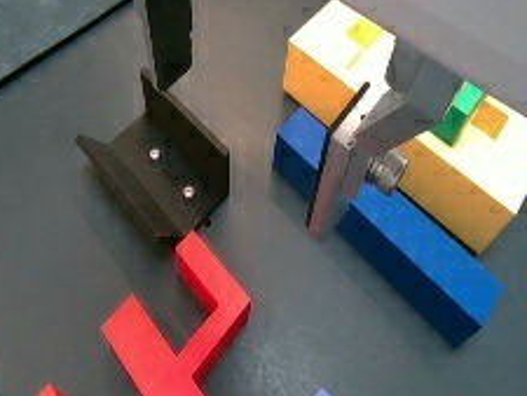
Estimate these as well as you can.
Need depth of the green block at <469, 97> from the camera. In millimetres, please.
301 mm.

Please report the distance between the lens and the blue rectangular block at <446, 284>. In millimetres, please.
278 mm.

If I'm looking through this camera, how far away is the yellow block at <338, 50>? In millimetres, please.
368 mm.

